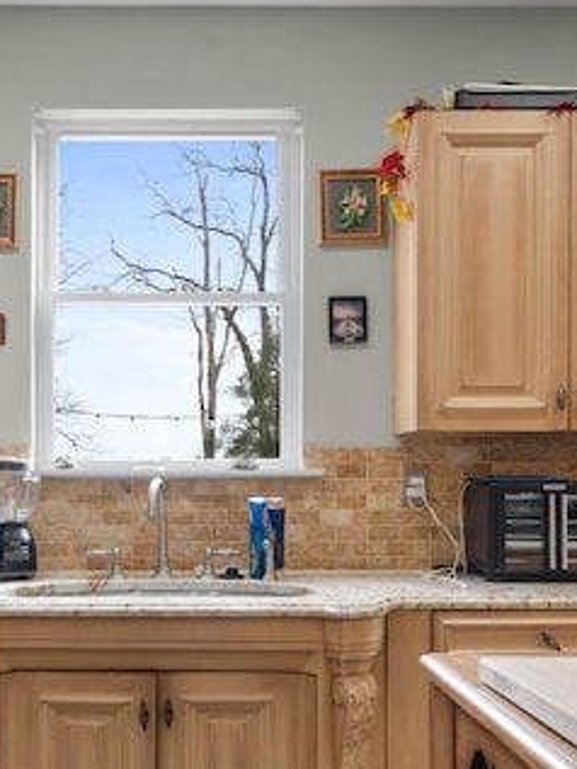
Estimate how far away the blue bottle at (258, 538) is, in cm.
343.6
